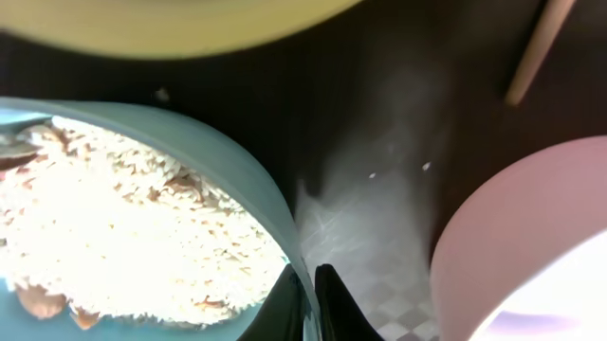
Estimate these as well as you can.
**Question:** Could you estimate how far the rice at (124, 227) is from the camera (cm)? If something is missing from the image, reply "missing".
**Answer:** 10.6 centimeters.

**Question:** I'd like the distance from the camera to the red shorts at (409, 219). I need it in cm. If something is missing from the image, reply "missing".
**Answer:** missing

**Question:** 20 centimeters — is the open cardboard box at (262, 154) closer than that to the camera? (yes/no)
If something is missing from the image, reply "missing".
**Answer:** missing

